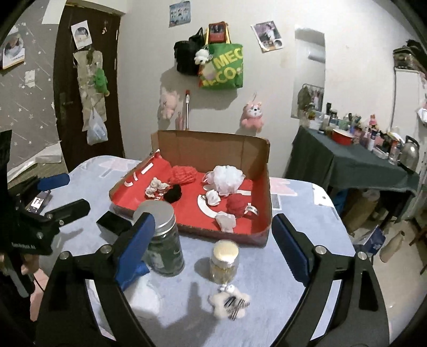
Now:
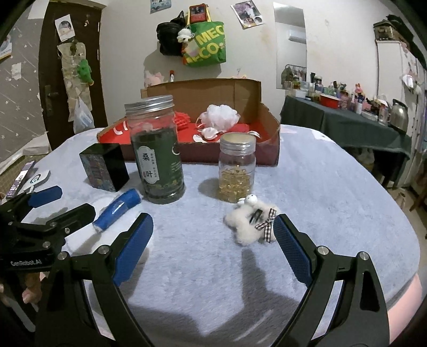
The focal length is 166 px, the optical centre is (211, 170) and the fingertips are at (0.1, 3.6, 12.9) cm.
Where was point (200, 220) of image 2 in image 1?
[192, 296]
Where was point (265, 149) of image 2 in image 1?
[255, 239]
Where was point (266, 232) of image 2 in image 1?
[233, 315]
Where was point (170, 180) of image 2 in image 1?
[172, 268]
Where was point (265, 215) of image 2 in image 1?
[236, 302]
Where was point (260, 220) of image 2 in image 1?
[231, 305]
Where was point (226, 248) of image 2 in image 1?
[206, 319]
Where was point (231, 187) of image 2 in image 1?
[218, 275]
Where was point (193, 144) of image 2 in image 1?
[195, 228]
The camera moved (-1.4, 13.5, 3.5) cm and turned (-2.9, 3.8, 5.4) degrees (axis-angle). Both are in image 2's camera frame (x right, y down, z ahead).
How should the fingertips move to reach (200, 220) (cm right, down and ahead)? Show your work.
Match in image 1: (192, 296)
Lens distortion: too large to triangulate
Depth by eye ≈ 17.6 cm
Right of the camera ≈ -1.3 cm
Down from the camera ≈ 5.5 cm
From the fingertips = (right, down, depth) − fingertips = (-1.3, 5.5, 17.6) − (0.1, 3.6, 12.9) = (-1.4, 1.9, 4.7) cm
Is that point where the fingertips would close? no
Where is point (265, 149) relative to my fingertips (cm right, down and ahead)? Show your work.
Match in image 1: (255, 239)
Lens distortion: too large to triangulate
Depth by eye ≈ 24.8 cm
Right of the camera ≈ 8.4 cm
Down from the camera ≈ -3.3 cm
From the fingertips = (right, down, depth) − fingertips = (8.4, -3.3, 24.8) − (0.1, 3.6, 12.9) = (8.3, -6.9, 11.9) cm
Is that point where the fingertips would close? no
